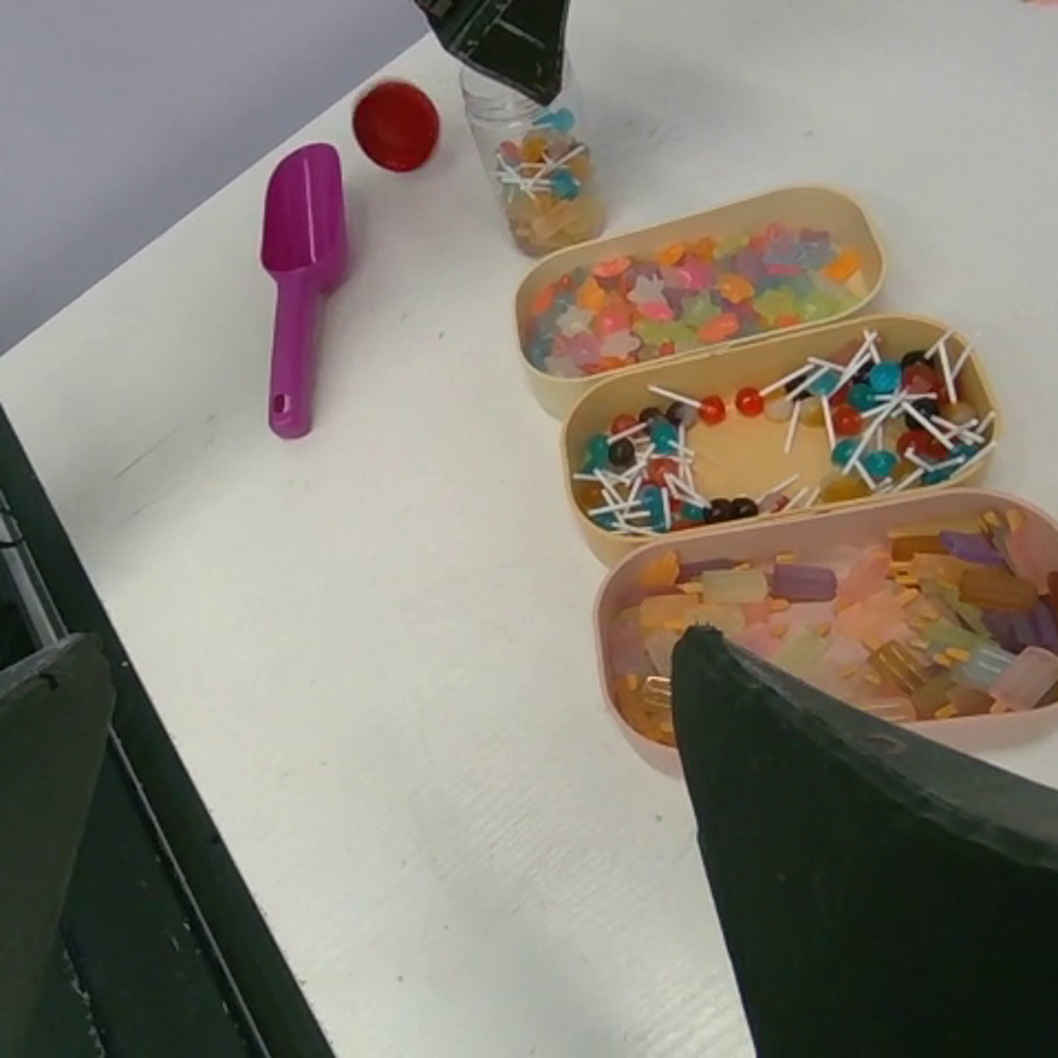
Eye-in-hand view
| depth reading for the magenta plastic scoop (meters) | 0.655 |
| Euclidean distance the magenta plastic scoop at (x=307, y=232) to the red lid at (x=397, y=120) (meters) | 0.127 |
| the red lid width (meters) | 0.065 |
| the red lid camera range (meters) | 0.704 |
